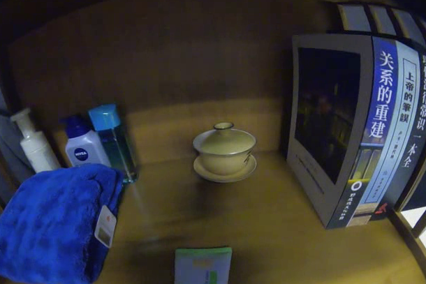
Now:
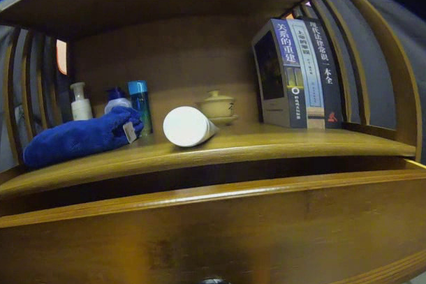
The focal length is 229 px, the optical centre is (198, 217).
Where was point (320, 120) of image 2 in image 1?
[367, 216]
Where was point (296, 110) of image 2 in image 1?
[343, 210]
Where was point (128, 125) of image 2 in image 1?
[102, 214]
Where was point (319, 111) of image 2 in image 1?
[372, 207]
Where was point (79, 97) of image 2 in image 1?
[28, 134]
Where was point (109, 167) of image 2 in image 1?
out of view
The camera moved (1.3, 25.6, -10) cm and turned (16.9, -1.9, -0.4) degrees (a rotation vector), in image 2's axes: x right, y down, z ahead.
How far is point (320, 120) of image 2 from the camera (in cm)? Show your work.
In image 1: (367, 216)
Lens distortion: too large to triangulate
Depth by eye ≈ 31.6 cm
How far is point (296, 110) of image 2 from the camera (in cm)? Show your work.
In image 1: (343, 210)
Lens distortion: too large to triangulate
Depth by eye ≈ 31.0 cm
